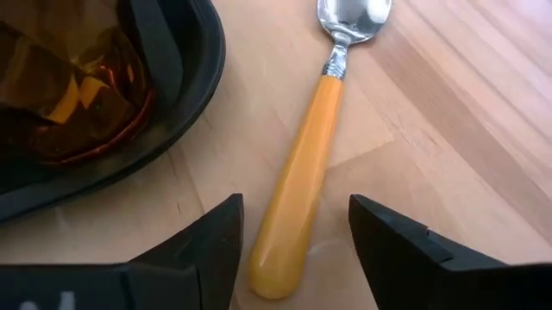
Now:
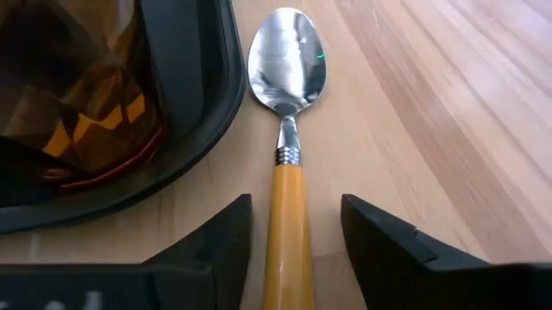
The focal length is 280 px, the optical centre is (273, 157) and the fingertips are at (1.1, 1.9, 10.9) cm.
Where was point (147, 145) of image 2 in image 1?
[143, 109]
